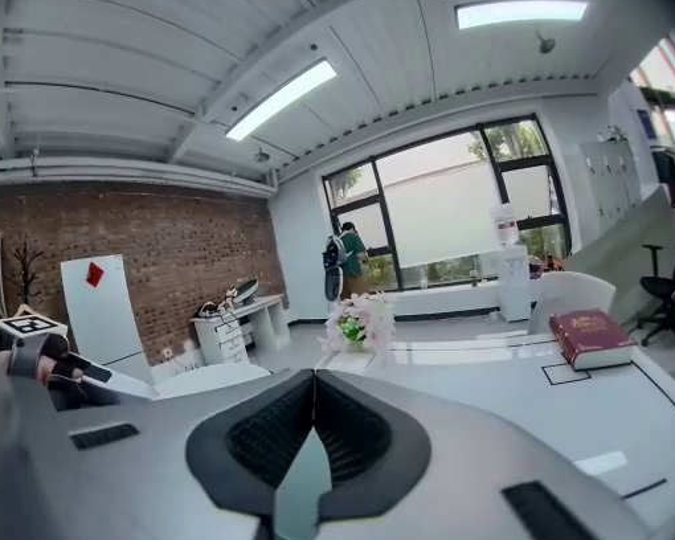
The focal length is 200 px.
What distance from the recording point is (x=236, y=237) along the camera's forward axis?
2.956 meters

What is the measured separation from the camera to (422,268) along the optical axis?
9.550 feet

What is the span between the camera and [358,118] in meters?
2.402

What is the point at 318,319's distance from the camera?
3547mm

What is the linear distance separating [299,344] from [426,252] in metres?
2.301

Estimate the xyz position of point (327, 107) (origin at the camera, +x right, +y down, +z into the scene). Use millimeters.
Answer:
(-86, -1999, 2068)

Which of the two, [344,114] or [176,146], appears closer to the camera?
[176,146]

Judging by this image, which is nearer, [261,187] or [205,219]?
[205,219]

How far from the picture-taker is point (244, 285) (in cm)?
242.1

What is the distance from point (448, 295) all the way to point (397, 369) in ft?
8.073

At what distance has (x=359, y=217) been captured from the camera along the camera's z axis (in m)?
3.269

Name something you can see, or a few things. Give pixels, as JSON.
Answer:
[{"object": "table", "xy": [639, 433]}]

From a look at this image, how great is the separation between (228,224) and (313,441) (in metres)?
3.262

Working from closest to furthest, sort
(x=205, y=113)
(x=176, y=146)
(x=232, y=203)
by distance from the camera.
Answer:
(x=205, y=113) < (x=176, y=146) < (x=232, y=203)

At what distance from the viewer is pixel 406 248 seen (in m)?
2.981

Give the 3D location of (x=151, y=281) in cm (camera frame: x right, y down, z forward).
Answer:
(-215.8, 12.1, 175.9)

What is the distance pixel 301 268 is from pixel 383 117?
2780mm

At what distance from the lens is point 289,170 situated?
328.9 centimetres
